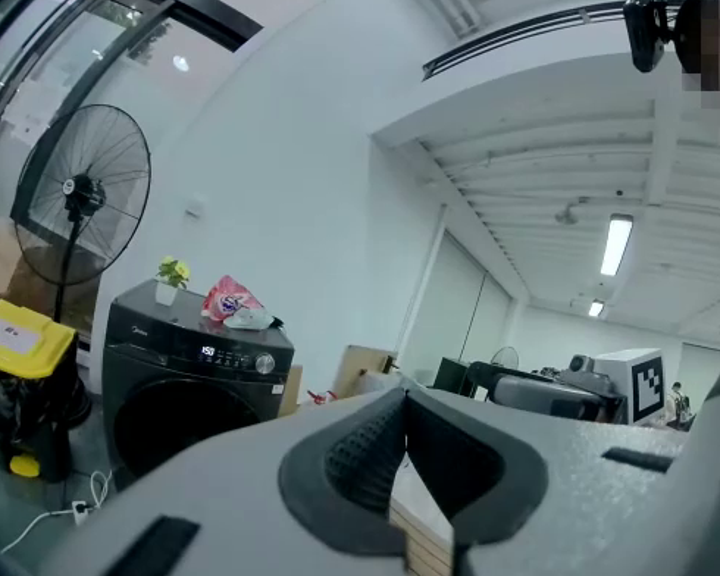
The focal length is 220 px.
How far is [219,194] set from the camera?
3.868 feet

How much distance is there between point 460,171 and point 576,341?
4751mm

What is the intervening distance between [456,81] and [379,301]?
1.81 m

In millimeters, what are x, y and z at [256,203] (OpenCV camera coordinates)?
(-656, -516, 1306)

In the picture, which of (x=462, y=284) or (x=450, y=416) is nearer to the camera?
(x=450, y=416)

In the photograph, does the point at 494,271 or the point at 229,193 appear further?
the point at 494,271

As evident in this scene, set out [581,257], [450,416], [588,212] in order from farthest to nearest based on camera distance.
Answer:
[581,257] > [588,212] > [450,416]

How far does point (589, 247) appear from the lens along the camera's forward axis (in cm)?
181.7

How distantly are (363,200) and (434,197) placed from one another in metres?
0.97

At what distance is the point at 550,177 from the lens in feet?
4.50

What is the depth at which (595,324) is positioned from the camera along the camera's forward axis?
10.594ft

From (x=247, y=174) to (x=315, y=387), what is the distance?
1.60 meters

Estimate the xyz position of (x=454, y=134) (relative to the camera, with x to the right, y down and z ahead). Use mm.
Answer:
(773, -1343, 1560)

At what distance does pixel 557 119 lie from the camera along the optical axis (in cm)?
89.7

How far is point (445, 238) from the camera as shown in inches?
104.48

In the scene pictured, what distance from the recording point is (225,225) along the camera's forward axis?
1233mm

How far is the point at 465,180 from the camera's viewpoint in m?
2.05

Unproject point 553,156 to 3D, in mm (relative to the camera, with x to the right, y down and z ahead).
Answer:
(1482, -1063, 1177)

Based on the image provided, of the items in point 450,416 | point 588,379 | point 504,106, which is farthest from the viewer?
point 504,106

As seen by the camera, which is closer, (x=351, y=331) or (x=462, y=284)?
(x=351, y=331)

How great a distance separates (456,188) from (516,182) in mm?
700

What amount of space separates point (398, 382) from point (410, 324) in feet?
2.01

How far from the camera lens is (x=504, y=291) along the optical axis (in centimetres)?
426.4
